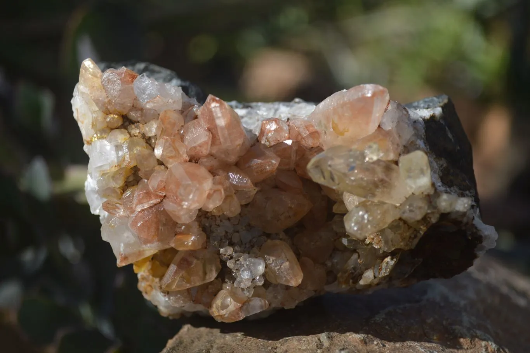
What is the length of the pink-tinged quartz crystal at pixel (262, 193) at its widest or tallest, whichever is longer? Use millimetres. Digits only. 105
